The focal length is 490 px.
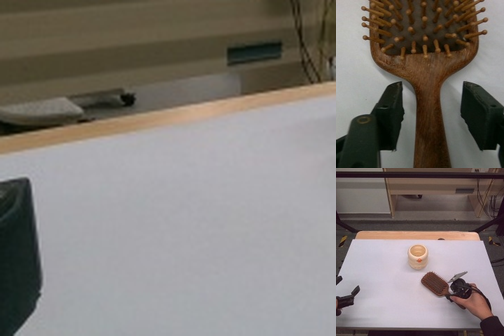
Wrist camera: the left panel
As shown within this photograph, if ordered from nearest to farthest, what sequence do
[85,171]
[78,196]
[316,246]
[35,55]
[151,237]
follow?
1. [316,246]
2. [151,237]
3. [78,196]
4. [85,171]
5. [35,55]

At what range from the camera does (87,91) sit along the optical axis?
61.63 inches

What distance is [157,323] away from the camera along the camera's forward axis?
251 millimetres

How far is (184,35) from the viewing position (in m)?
1.576

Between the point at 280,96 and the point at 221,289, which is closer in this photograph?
the point at 221,289

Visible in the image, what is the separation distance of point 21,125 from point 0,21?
26.05 inches

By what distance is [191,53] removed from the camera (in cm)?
161.3

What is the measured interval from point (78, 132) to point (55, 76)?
3.360 feet

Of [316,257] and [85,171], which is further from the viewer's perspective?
[85,171]

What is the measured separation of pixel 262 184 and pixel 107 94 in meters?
1.964

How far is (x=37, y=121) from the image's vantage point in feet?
6.499

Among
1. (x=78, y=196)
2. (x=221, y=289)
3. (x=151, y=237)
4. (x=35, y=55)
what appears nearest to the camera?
(x=221, y=289)

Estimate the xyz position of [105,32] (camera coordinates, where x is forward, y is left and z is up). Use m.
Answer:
(1.492, 0.181, 0.402)

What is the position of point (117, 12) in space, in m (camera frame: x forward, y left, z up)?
(1.472, 0.146, 0.458)

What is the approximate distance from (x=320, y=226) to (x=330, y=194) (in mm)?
44

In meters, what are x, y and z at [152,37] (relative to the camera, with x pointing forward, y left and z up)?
(1.545, 0.042, 0.406)

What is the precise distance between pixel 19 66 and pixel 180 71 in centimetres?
49.8

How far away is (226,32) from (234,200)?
1.352 m

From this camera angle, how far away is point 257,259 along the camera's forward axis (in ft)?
0.957

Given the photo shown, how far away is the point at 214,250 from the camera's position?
0.303 meters

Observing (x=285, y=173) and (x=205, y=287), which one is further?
(x=285, y=173)

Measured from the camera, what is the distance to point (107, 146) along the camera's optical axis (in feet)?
1.493

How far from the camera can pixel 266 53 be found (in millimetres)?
1694
